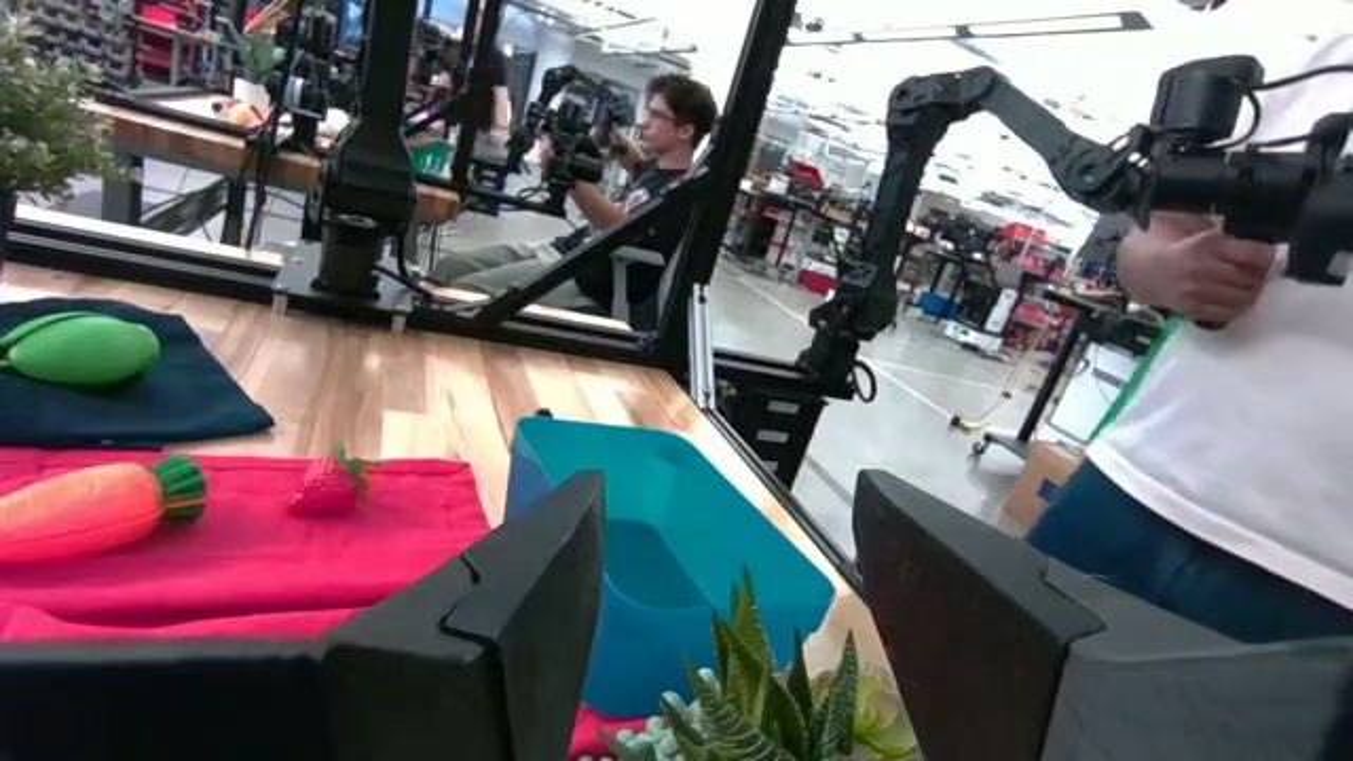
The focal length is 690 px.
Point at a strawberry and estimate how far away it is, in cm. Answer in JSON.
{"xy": [330, 493], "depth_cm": 38.8}
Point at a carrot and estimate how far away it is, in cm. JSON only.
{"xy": [87, 510], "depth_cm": 30.2}
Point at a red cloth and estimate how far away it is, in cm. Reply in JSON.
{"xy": [256, 571], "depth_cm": 32.7}
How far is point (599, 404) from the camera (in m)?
0.679
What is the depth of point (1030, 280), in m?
4.422
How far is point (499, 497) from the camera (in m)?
0.466
